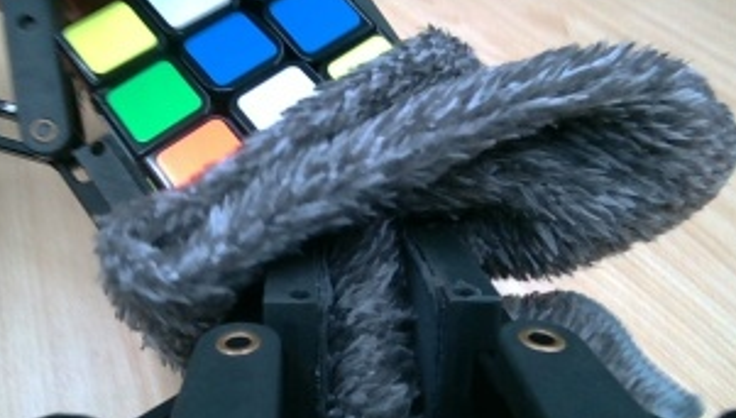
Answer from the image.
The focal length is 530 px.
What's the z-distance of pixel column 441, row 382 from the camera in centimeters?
8 centimeters.
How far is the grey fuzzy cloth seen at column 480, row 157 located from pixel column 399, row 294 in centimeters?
3 centimeters.
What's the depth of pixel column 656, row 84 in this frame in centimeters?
9 centimeters.
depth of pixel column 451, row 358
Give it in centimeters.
7 centimeters.
